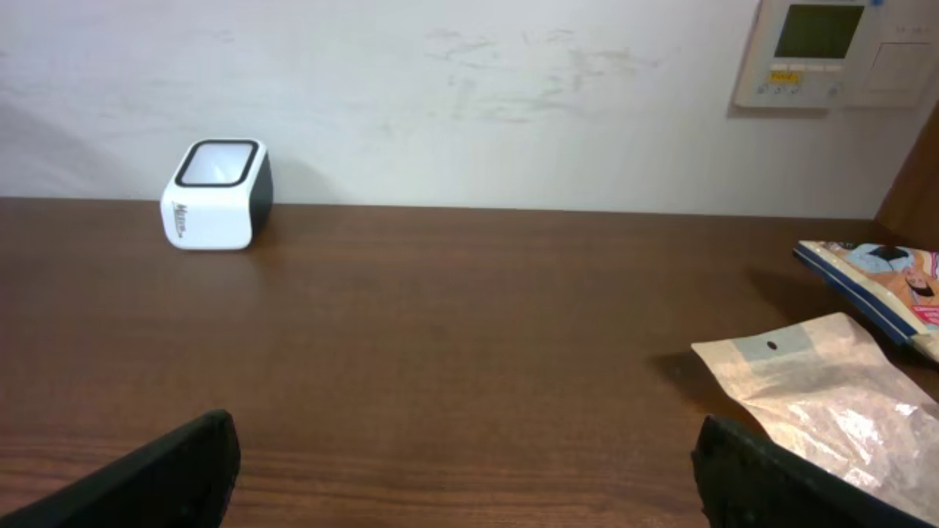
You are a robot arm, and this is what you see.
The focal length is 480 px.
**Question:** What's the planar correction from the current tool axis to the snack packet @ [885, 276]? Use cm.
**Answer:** right by 32.2cm; down by 9.0cm

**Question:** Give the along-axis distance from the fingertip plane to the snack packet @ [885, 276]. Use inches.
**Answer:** ~10.1in

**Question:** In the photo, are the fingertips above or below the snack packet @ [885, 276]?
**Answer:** below

